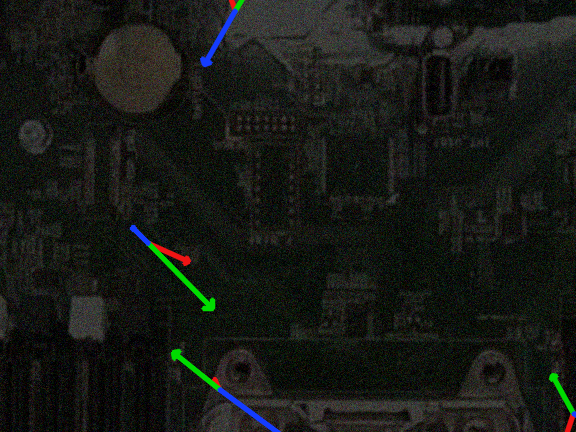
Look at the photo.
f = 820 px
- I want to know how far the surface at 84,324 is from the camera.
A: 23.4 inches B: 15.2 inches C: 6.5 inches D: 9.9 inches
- C
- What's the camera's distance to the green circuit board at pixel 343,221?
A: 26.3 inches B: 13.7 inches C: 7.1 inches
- C
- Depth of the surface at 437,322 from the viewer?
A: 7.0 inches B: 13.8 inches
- A
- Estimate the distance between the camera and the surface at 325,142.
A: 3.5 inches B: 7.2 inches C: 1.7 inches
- B
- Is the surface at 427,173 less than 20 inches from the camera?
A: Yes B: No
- A
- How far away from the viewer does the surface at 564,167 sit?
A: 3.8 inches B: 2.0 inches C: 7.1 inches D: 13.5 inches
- C
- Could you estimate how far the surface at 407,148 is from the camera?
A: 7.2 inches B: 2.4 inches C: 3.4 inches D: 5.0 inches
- A
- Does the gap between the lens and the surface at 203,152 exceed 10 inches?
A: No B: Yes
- A
